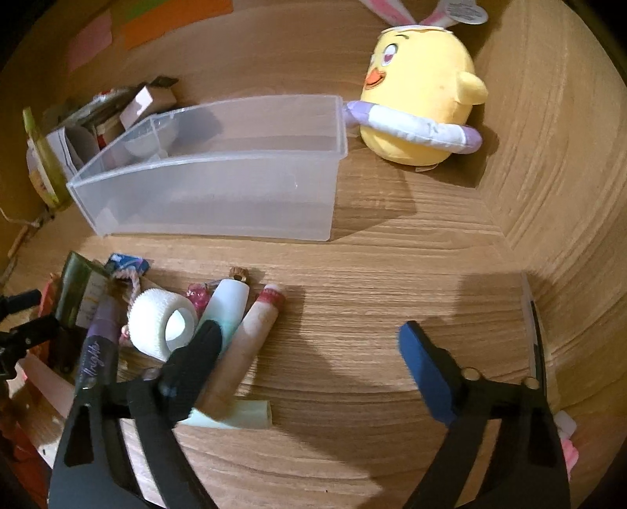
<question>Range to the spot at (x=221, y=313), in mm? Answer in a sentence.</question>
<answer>From where the picture was taken, the spot at (x=221, y=313) is about 130 millimeters away.</answer>
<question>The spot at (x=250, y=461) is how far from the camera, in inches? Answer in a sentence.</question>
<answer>The distance from the camera to the spot at (x=250, y=461) is 3.5 inches.</answer>
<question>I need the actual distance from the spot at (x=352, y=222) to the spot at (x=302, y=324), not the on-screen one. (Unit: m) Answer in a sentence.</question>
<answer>From the spot at (x=352, y=222) to the spot at (x=302, y=324) it is 0.098 meters.</answer>
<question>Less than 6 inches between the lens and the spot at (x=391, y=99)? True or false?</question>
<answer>False.</answer>
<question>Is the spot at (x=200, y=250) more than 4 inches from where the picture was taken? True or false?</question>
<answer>True.</answer>
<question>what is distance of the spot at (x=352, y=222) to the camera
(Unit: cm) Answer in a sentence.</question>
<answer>From the lens, the spot at (x=352, y=222) is about 19.6 centimeters away.</answer>
